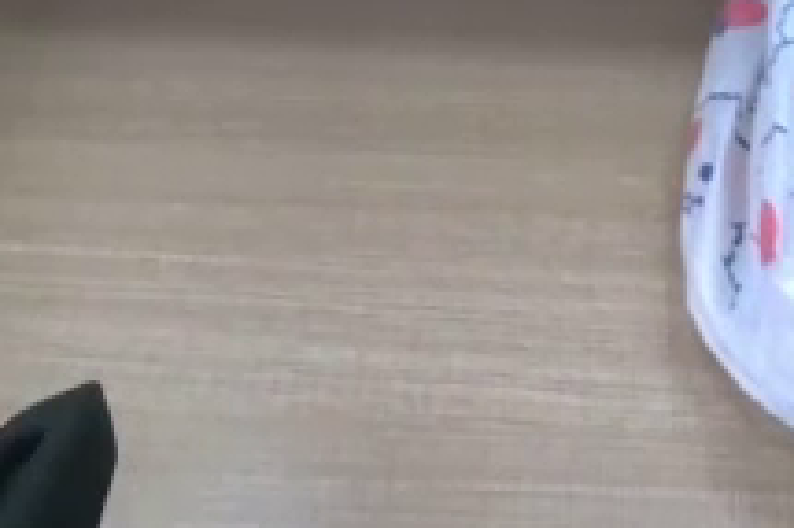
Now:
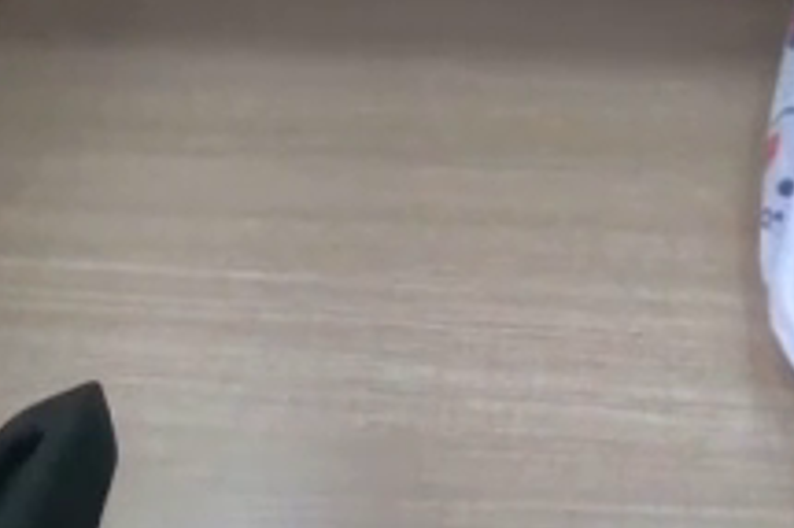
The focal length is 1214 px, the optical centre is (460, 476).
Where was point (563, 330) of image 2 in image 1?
[486, 313]
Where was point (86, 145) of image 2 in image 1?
[21, 130]
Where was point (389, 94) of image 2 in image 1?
[324, 80]
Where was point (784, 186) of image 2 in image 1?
[704, 171]
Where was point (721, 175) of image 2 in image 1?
[649, 161]
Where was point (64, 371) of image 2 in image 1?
out of view
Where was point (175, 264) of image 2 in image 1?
[104, 246]
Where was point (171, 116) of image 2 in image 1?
[106, 101]
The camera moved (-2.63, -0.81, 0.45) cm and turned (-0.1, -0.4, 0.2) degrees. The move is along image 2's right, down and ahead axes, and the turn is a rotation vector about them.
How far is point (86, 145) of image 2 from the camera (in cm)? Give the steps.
In image 1: (21, 130)
Lens distortion: small
With the camera's turn undone = (21, 130) rotated by (0.1, 0.4, -0.2) degrees = (29, 130)
Shift in x = 29 - 86 = -57 px
Pixels from centre = 29 - 460 = -431 px
Depth = (focal length * move right - pixels from centre * move ahead) / shift = (1214 * (-2.63) - (-431) * 0.45) / (-57) = (-3192.82 - (-193.95)) / (-57) = -2998.87 / (-57) = 52.6 cm
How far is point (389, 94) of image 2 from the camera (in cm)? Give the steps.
In image 1: (324, 80)
Lens distortion: small
With the camera's turn undone = (324, 80) rotated by (0.1, 0.4, -0.2) degrees = (331, 78)
Shift in x = 331 - 389 = -58 px
Pixels from centre = 331 - 460 = -129 px
Depth = (focal length * move right - pixels from centre * move ahead) / shift = (1214 * (-2.63) - (-129) * 0.45) / (-58) = (-3192.82 - (-58.05)) / (-58) = -3134.77 / (-58) = 54.0 cm
